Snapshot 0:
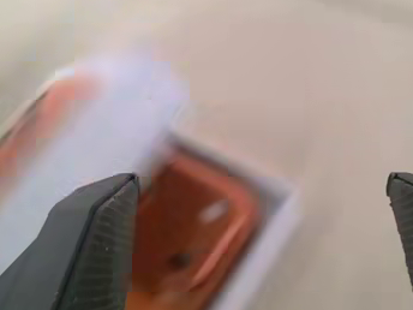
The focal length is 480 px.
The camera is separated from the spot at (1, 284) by 6.5 cm.
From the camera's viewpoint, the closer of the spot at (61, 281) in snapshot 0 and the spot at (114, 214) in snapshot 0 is the spot at (61, 281) in snapshot 0.
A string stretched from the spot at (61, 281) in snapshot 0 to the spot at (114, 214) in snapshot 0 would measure 2.3 cm.
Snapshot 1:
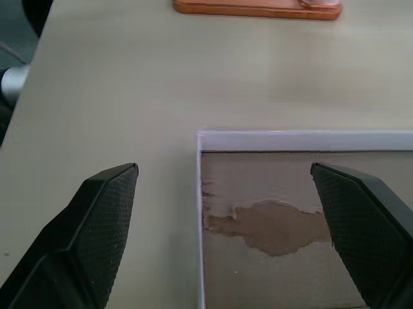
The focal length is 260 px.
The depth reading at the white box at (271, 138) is 16.7 cm.
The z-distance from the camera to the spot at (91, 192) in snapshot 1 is 6.9 cm.
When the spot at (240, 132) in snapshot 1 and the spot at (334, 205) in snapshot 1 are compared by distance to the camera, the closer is the spot at (334, 205) in snapshot 1.
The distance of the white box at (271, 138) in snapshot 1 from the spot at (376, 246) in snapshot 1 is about 10.8 cm.
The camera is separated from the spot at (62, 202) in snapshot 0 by 8.3 cm.
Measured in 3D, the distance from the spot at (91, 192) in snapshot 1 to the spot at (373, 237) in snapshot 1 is 7.5 cm.
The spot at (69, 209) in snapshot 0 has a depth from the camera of 7.9 cm.
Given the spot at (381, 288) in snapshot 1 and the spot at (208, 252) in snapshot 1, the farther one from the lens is the spot at (208, 252) in snapshot 1.
